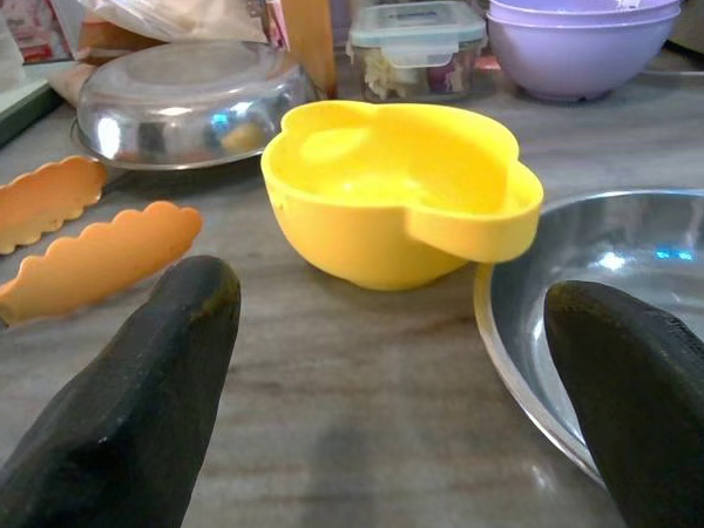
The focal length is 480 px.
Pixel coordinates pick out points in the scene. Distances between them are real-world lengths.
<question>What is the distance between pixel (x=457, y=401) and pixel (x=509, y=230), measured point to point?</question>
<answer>roughly 0.060 metres</answer>
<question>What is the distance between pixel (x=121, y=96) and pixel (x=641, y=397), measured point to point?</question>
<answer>roughly 0.325 metres</answer>
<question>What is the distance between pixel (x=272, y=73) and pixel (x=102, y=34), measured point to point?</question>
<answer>roughly 0.183 metres</answer>
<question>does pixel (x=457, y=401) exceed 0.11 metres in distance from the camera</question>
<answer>yes</answer>
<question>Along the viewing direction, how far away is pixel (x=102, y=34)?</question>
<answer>Looks like 0.404 metres.</answer>
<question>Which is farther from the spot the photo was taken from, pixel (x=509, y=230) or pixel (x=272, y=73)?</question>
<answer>Pixel (x=272, y=73) is further.</answer>
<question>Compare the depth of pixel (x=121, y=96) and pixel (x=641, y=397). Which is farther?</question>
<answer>Probably pixel (x=121, y=96).</answer>
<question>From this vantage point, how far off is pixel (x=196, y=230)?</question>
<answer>About 0.239 metres from the camera.</answer>
